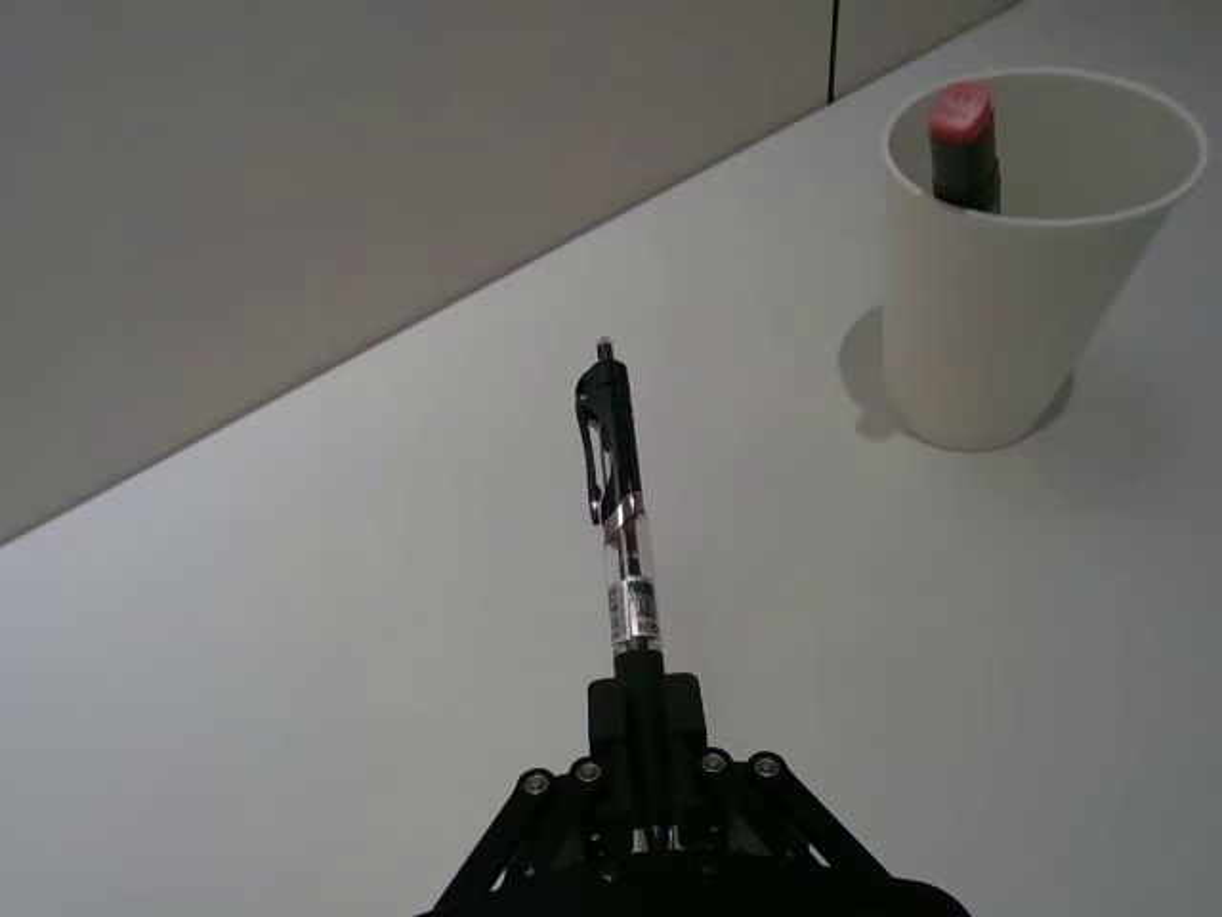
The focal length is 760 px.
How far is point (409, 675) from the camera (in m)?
0.259
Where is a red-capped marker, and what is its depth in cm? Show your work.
Pixel: (963, 148)
Endpoints: (929, 151), (996, 147)
Apparent span = √((996 - 929)² + (151 - 147)²) = 67 px
Actual span ≈ 1.6 cm
Depth = focal length × actual span / apparent span = 760 × 1.6 / 67 = 18.1 cm
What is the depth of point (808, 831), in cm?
13.0
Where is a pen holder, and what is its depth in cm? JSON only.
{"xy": [1012, 285], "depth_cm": 21.8}
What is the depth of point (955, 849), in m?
0.209
